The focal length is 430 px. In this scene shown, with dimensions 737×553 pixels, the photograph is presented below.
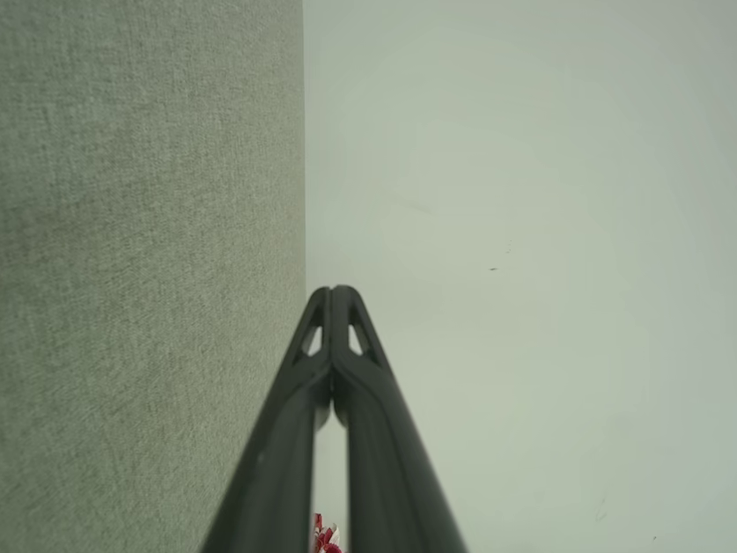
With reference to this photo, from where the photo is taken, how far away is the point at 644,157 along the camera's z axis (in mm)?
299

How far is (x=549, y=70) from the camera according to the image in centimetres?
31.8

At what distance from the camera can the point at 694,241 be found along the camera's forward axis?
314mm

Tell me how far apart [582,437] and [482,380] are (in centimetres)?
9.1

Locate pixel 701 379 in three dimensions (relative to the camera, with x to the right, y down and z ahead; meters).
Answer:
(0.244, 0.076, 0.328)

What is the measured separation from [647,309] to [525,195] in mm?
121

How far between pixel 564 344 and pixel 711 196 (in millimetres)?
137

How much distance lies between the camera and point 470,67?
338mm

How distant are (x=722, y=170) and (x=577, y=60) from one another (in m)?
0.121

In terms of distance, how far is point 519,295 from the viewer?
329 millimetres

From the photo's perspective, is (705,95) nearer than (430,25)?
Yes

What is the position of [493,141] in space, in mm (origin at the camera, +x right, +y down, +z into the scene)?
(92, -102, 332)

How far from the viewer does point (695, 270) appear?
12.83 inches

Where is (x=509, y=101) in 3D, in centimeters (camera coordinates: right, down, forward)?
(10.0, -12.6, 31.8)

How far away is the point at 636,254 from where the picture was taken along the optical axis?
32.2cm

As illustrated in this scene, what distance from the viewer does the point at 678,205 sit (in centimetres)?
30.6

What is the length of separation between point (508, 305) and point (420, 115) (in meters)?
0.168

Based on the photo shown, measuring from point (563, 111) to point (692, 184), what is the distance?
3.83 inches

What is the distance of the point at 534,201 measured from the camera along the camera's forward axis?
1.125ft
